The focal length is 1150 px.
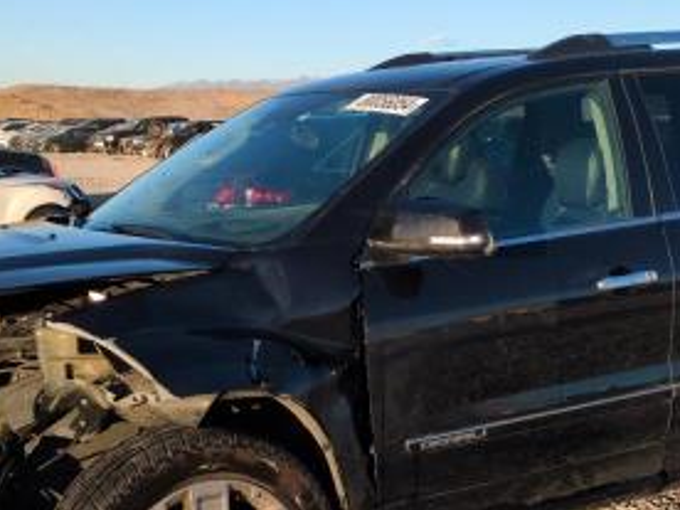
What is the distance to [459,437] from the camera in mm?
3522

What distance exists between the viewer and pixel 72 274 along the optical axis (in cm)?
331

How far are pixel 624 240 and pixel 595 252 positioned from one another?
15 cm

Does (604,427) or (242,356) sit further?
(604,427)

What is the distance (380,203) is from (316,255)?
28cm

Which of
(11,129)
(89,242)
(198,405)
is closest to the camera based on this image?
(198,405)

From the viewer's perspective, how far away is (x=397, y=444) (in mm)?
3425

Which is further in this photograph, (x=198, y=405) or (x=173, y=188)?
(x=173, y=188)

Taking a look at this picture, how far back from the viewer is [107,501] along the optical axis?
119 inches

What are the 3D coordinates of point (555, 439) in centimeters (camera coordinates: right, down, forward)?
(71, 61, 371)

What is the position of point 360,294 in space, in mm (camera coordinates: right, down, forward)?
(63, 119, 3414)

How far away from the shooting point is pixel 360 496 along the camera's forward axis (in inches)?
133

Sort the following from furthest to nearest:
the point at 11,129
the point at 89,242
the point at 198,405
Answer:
the point at 11,129 > the point at 89,242 > the point at 198,405

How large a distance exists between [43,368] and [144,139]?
161ft

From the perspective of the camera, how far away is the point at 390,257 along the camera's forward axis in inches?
136

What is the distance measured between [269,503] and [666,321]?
5.11 feet

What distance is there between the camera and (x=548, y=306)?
144 inches

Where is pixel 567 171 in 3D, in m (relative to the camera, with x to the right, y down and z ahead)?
(0.78, -0.28, 3.95)

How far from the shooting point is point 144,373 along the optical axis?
10.1ft

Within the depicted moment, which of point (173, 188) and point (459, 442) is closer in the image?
point (459, 442)

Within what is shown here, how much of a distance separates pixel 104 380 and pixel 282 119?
4.96 feet

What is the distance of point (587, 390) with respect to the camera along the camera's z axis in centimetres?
376

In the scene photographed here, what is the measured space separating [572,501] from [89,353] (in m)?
1.68
